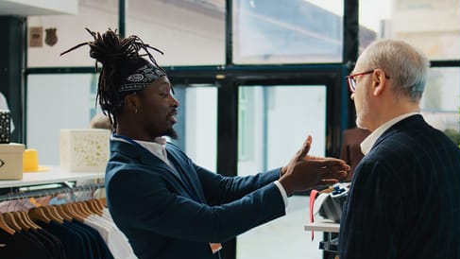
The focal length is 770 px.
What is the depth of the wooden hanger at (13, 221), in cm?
400.8
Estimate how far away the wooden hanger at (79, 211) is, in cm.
455.9
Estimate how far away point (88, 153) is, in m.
4.836
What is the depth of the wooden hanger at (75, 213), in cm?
446.9
